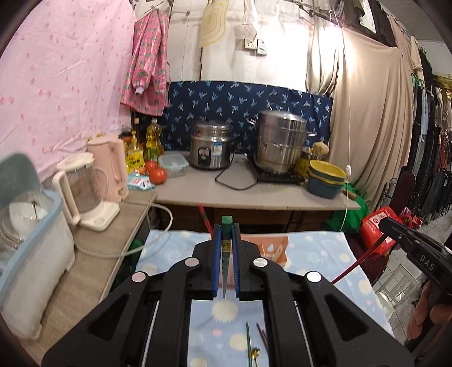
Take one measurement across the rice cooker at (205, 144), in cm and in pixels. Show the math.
True size ≈ 22.3 cm
Opposite edges: (191, 143), (230, 147)
Size in the image = sqrt((230 - 191)^2 + (147 - 143)^2) = 39 px
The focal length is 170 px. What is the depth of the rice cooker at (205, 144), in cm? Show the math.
Depth = focal length * true size / size in the image = 170 * 22.3 / 39 = 97.2 cm
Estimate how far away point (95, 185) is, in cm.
44.4
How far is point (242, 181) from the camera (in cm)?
90.9
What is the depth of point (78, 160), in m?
0.371
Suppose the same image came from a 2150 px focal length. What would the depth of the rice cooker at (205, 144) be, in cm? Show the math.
Depth = focal length * true size / size in the image = 2150 * 22.3 / 39 = 1229.4 cm
